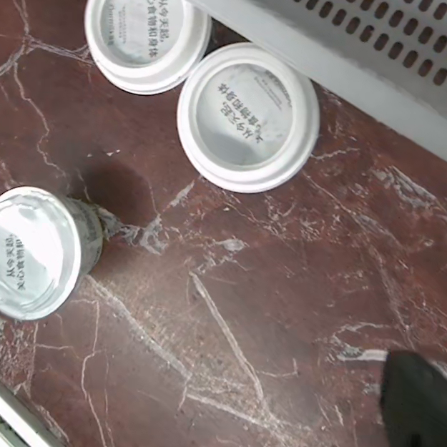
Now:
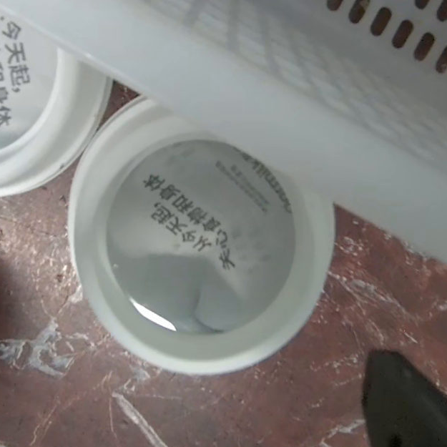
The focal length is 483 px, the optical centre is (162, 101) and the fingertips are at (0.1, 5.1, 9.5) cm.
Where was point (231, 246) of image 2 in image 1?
[261, 129]
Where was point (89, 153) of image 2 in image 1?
[190, 73]
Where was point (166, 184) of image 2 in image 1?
[230, 90]
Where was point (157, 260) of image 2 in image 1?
[220, 130]
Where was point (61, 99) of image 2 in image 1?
[181, 44]
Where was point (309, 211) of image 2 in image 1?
[303, 107]
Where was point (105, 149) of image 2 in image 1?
[199, 66]
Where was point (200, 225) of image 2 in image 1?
[246, 119]
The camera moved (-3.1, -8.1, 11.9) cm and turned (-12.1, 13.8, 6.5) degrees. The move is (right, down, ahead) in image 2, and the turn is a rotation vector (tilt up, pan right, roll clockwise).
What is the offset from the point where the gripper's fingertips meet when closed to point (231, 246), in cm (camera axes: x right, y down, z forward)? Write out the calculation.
Same point in image 1: (261, 129)
Lens distortion: small
Corrected for the turn = (261, 129) rotated by (12.1, -13.8, -6.5) degrees = (140, 22)
Disparity in y = 22 - 246 = -224 px
Pixels from centre = 22 - 101 = -79 px
Depth = (focal length · move down - pixels from centre · move ahead) / disparity = (483 · (-8.1) - (-79) · 11.9) / (-224) = (-3912.3 - (-940.1)) / (-224) = -2972.2 / (-224) = 13.3 cm
Right of the camera ≈ 1.9 cm
Down from the camera ≈ 3.7 cm
Offset = (right, down, depth) - fingertips = (1.9, 3.7, 13.3) - (0.1, 5.1, 9.5) = (1.8, -1.4, 3.8) cm
Between the fingers? no
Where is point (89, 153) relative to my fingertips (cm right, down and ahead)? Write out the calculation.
Same point in image 1: (190, 73)
Lens distortion: small
Corrected for the turn = (190, 73) rotated by (12.1, -13.8, -6.5) degrees = (62, -30)
Disparity in y = -30 - 153 = -183 px
Pixels from centre = -30 - 101 = -131 px
Depth = (focal length · move down - pixels from centre · move ahead) / disparity = (483 · (-8.1) - (-131) · 11.9) / (-183) = (-3912.3 - (-1558.9)) / (-183) = -2353.4 / (-183) = 12.9 cm
Right of the camera = (x - centre x) · depth / focal length = (89 - 162) · 12.9 / 483 = -1.9 cm
Down from the camera = (y - centre y) · depth / focal length = (153 - 101) · 12.9 / 483 = 1.4 cm
Offset = (right, down, depth) - fingertips = (-1.9, 1.4, 12.9) - (0.1, 5.1, 9.5) = (-2.0, -3.7, 3.4) cm
Between the fingers? no
